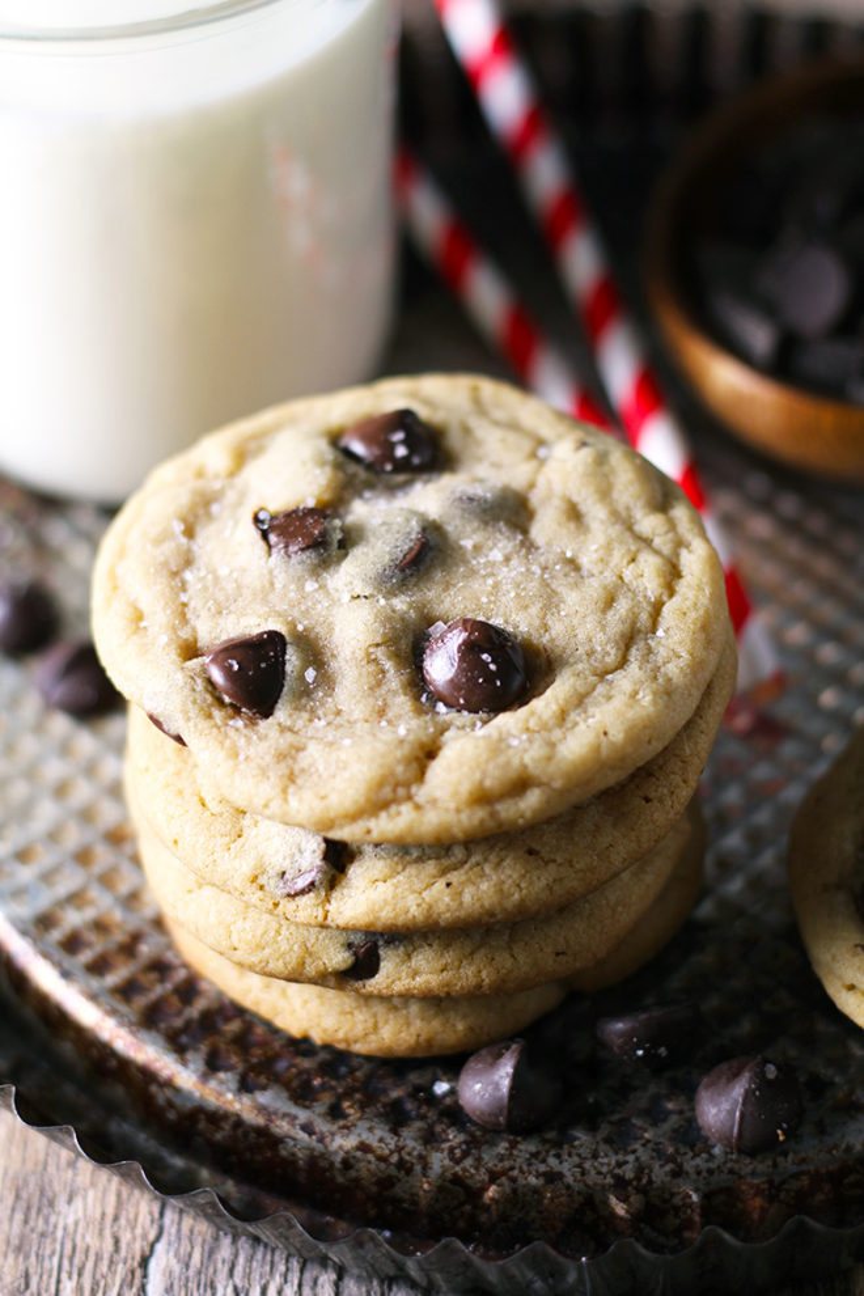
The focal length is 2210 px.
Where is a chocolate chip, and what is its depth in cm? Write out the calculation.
Pixel: (748, 1105)
Edge pixels: (695, 1108), (800, 1101)
Size in pixels = √((800 − 695)² + (1108 − 1101)²) = 105 px
Actual size ≈ 1.1 cm
Depth = focal length × actual size / size in pixels = 2210 × 1.1 / 105 = 23.2 cm
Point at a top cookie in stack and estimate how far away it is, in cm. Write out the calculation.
Pixel: (414, 674)
Edge pixels: (100, 648), (728, 695)
Size in pixels = √((728 − 100)² + (695 − 648)²) = 630 px
Actual size ≈ 6.6 cm
Depth = focal length × actual size / size in pixels = 2210 × 6.6 / 630 = 23.2 cm
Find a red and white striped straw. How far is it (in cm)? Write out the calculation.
Pixel: (487, 293)
Edge pixels: (398, 155), (602, 427)
Size in pixels = √((602 − 398)² + (427 − 155)²) = 340 px
Actual size ≈ 5.1 cm
Depth = focal length × actual size / size in pixels = 2210 × 5.1 / 340 = 33.1 cm
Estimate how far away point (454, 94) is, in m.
0.363
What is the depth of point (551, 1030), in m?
0.244
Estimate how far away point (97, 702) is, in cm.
28.9
